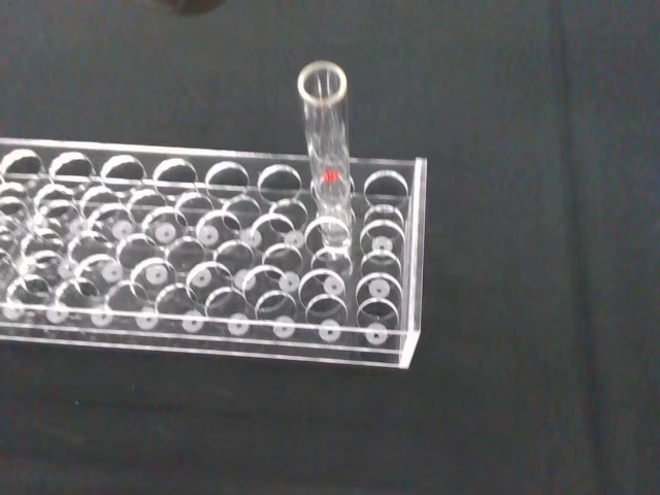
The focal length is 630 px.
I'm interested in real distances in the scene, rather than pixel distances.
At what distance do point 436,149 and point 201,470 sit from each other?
0.22m

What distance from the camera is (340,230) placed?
30.0 cm

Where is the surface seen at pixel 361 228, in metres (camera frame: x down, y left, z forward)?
(-0.010, -0.014, 0.310)

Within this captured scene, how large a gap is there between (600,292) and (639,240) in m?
0.04

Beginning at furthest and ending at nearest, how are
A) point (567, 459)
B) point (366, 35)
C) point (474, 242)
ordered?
1. point (366, 35)
2. point (474, 242)
3. point (567, 459)

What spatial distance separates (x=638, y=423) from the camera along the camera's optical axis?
1.007 ft

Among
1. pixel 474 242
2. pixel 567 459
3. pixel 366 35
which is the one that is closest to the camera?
pixel 567 459

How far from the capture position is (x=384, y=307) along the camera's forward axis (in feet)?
1.03

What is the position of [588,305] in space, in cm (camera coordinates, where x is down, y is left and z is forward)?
(3.0, -13.3, 33.0)

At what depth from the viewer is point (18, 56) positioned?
1.334 feet

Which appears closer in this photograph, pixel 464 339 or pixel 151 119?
pixel 464 339

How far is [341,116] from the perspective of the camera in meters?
0.22

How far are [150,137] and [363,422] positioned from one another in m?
0.21

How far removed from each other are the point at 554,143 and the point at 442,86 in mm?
75

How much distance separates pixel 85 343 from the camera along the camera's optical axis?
330mm

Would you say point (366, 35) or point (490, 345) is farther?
point (366, 35)

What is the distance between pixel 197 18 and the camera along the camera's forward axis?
16.27 inches

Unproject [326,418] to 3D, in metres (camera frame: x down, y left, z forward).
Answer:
(0.084, 0.003, 0.313)

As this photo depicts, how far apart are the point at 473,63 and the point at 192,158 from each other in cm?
19.4

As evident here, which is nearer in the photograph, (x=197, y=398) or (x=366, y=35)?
(x=197, y=398)

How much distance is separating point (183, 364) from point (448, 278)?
0.15 meters

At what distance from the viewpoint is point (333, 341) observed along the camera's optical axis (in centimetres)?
32.0

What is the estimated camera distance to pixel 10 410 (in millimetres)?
320
